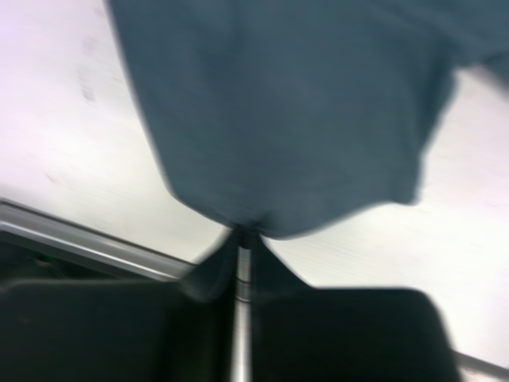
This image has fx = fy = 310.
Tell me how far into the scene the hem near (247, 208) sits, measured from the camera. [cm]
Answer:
About 23.7 cm.
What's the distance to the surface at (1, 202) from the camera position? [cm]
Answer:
Somewhere near 26.5 cm.
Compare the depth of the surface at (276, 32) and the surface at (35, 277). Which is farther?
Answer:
The surface at (35, 277) lies farther out.
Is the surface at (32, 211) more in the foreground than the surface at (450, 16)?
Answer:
no
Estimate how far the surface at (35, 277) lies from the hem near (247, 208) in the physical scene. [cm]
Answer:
Straight line: 19.2 cm.
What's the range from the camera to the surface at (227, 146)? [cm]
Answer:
22.4 cm.
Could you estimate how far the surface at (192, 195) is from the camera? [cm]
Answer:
Estimated at 24.1 cm.
